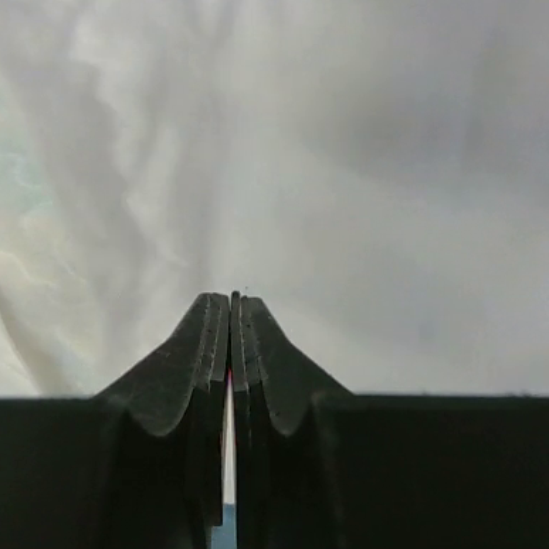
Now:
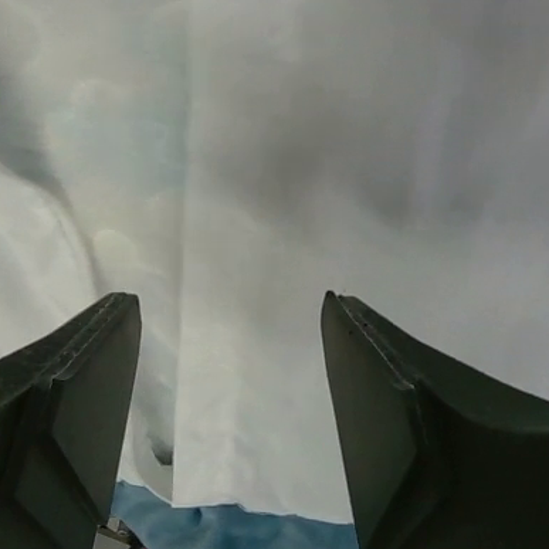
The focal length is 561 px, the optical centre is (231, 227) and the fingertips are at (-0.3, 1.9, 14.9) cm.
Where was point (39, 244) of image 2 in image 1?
out of view
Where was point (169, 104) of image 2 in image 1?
[14, 136]
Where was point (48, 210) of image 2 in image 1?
out of view
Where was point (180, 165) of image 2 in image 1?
[37, 186]
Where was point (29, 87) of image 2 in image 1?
out of view
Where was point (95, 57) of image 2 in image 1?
out of view
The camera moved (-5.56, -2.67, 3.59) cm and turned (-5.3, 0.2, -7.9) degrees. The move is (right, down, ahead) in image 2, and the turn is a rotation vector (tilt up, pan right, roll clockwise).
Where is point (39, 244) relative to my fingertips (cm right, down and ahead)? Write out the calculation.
Match in image 1: out of view, so can't triangulate
Depth ≈ 21.0 cm
Right of the camera = (x - centre x) * depth / focal length = (39 - 231) * 21.0 / 561 = -7.2 cm
Down from the camera = (y - centre y) * depth / focal length = (244 - 227) * 21.0 / 561 = 0.6 cm
From the fingertips = (right, down, depth) - fingertips = (-7.2, 0.6, 21.0) - (-0.3, 1.9, 14.9) = (-6.9, -1.3, 6.1) cm
Would the fingertips close on that exact spot? no
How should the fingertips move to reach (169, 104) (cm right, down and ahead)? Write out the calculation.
Match in image 1: (14, 136)
Lens distortion: small
Corrected for the turn = (14, 136) rotated by (5.3, -0.2, 7.9) degrees = (25, 52)
Parallax in x = 25 - 169 = -144 px
Pixels from centre = 25 - 231 = -206 px
Depth = (focal length * move right - pixels from centre * move ahead) / parallax = (561 * (-5.56) - (-206) * 3.59) / (-144) = (-3119.16 - (-739.54)) / (-144) = -2379.62 / (-144) = 16.5 cm
Right of the camera = (x - centre x) * depth / focal length = (169 - 231) * 16.5 / 561 = -1.8 cm
Down from the camera = (y - centre y) * depth / focal length = (104 - 227) * 16.5 / 561 = -3.6 cm
From the fingertips = (right, down, depth) - fingertips = (-1.8, -3.6, 16.5) - (-0.3, 1.9, 14.9) = (-1.5, -5.5, 1.6) cm
Would the fingertips close on that exact spot? no
